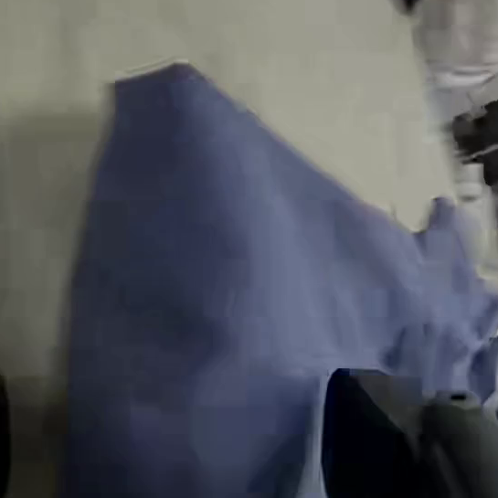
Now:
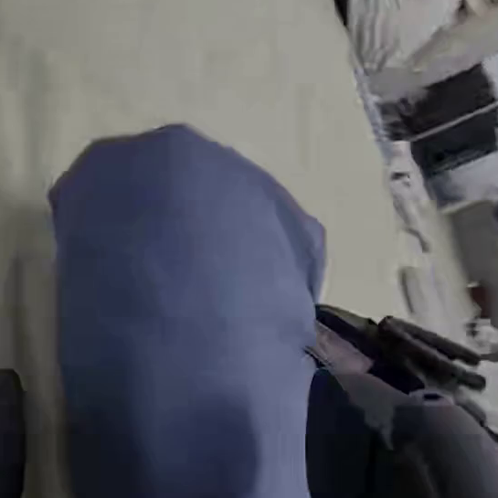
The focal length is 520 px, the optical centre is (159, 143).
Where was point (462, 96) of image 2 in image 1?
out of view
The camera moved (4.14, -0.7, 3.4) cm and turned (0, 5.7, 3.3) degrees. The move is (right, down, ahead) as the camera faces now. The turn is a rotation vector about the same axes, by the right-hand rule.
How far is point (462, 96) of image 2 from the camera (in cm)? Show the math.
Same point in image 1: out of view, so can't triangulate
Depth by eye ≈ 544.6 cm
